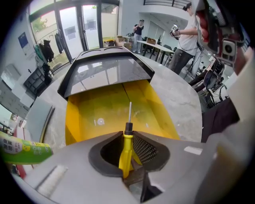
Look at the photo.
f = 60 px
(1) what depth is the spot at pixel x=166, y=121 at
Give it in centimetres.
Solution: That's 11.9 centimetres.
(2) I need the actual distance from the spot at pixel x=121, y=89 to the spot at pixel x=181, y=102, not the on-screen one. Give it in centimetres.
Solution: ~22.9 centimetres
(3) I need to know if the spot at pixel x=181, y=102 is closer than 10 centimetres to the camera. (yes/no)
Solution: no
